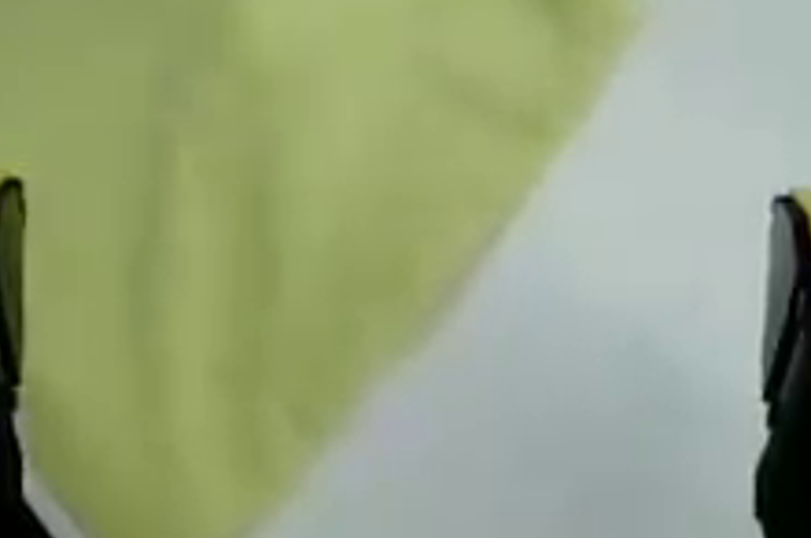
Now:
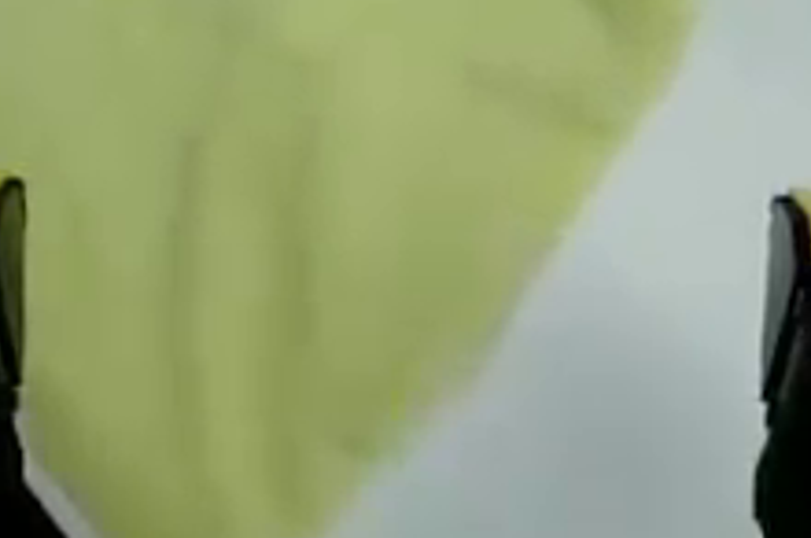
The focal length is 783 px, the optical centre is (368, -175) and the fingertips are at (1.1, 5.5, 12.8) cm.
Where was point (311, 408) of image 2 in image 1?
[270, 393]
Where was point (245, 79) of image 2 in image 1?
[213, 87]
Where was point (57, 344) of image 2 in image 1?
[45, 340]
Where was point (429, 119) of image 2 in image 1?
[382, 124]
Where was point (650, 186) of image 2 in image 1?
[594, 184]
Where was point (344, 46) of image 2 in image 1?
[305, 55]
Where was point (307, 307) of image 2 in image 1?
[270, 300]
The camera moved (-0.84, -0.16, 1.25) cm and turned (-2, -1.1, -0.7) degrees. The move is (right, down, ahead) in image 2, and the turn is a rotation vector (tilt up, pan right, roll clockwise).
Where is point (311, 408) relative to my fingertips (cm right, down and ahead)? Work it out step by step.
Match in image 1: (270, 393)
Lens distortion: too large to triangulate
Depth ≈ 12.3 cm
Right of the camera ≈ -1.1 cm
Down from the camera ≈ 11.5 cm
From the fingertips = (right, down, depth) − fingertips = (-1.1, 11.5, 12.3) − (1.1, 5.5, 12.8) = (-2.2, 6.0, -0.5) cm
Would the fingertips close on that exact spot? no
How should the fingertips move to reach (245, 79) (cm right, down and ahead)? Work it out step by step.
Match in image 1: (213, 87)
Lens distortion: too large to triangulate
Depth ≈ 19.0 cm
Right of the camera ≈ -3.1 cm
Down from the camera ≈ 6.4 cm
From the fingertips = (right, down, depth) − fingertips = (-3.1, 6.4, 19.0) − (1.1, 5.5, 12.8) = (-4.2, 0.9, 6.2) cm
Would the fingertips close on that exact spot? no
